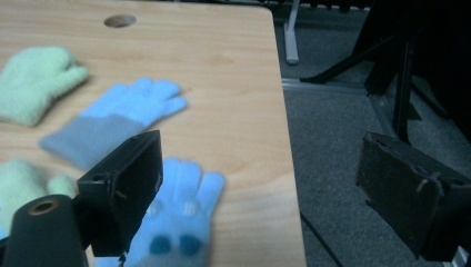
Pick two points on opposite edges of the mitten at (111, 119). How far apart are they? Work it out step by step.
True size ≈ 12.8 cm
Edges: (56, 155), (170, 82)
Size in the image = √((170 − 56)² + (155 − 82)²) = 135 px
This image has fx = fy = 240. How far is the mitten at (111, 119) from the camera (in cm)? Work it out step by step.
Distance = focal length × true size ÷ size in the image = 240 × 12.8 ÷ 135 = 22.8 cm
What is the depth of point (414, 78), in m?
1.37
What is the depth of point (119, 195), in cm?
6.5
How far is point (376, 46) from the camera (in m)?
1.11
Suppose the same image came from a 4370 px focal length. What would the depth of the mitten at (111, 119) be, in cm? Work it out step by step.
Distance = focal length × true size ÷ size in the image = 4370 × 12.8 ÷ 135 = 414.3 cm
